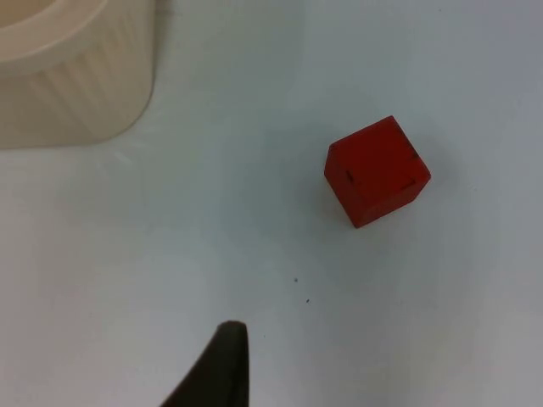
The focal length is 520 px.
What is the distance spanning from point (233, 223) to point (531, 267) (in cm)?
21.5

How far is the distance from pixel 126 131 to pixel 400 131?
8.19 inches

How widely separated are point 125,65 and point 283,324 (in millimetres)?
204

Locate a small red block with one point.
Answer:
(377, 170)

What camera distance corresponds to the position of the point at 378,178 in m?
0.34

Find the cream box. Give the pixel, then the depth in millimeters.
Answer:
[72, 72], 299 millimeters

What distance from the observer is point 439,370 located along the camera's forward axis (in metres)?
0.35

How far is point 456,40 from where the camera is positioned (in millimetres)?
431

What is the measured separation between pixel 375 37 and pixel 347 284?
0.21 meters

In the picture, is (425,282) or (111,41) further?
(425,282)

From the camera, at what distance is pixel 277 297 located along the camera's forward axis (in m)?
0.36

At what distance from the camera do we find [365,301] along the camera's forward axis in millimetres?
364

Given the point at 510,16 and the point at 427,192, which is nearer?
the point at 427,192

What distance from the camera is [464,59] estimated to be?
1.395 feet

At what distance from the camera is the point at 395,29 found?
1.427ft

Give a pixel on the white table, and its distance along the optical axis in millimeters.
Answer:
(254,254), 374 millimeters

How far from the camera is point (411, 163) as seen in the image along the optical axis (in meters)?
0.34

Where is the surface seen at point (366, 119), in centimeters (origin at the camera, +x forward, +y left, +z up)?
(40.9, -7.6, 7.8)

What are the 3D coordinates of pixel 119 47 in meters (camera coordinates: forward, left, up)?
(0.321, 0.093, 0.105)

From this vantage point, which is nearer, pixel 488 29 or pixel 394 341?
pixel 394 341
